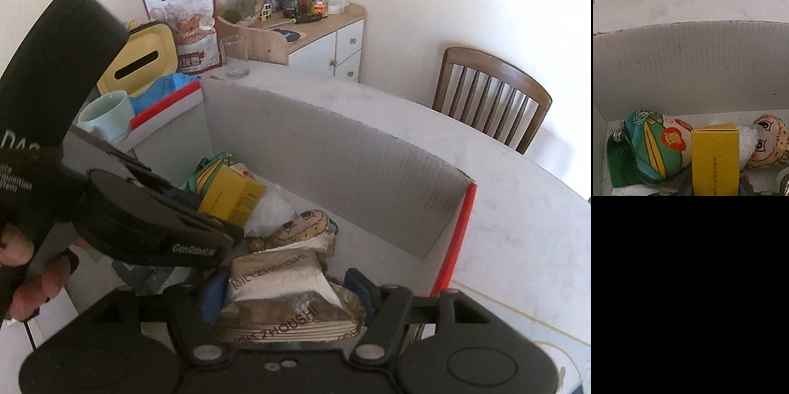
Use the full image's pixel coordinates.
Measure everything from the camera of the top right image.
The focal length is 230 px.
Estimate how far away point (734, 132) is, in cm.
13.3
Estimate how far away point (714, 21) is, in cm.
15.2
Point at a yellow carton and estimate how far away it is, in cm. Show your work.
Pixel: (715, 175)
Edge pixels: (692, 177), (738, 177)
Apparent size = 738 − 692 = 46 px
True size ≈ 2.7 cm
Depth = focal length × true size / apparent size = 230 × 2.7 / 46 = 13.5 cm
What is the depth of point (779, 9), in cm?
35.8
